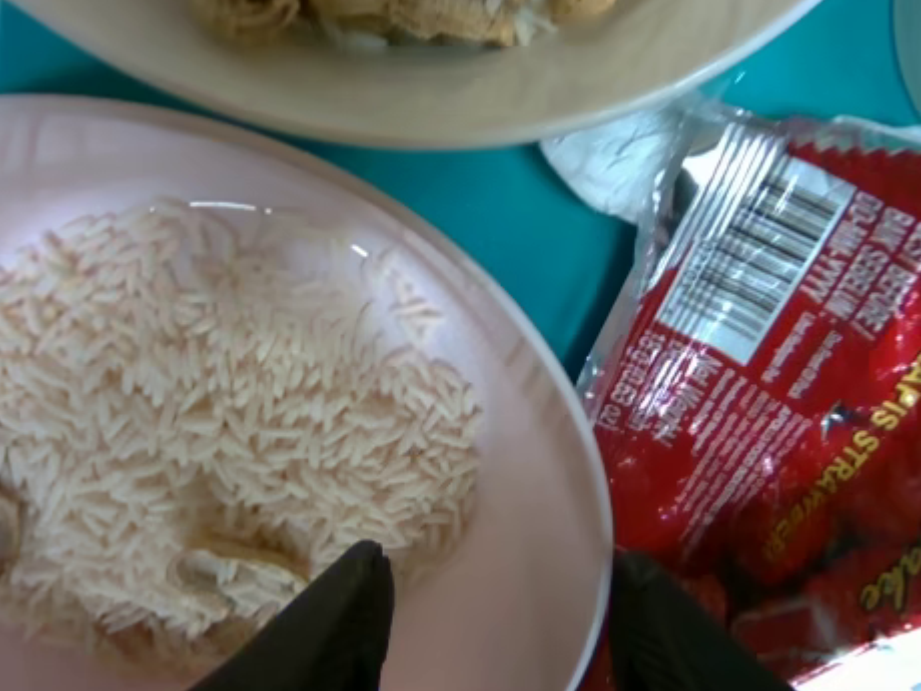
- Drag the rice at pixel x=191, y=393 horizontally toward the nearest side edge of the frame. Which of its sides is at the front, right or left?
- left
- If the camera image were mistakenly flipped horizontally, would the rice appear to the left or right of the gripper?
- right
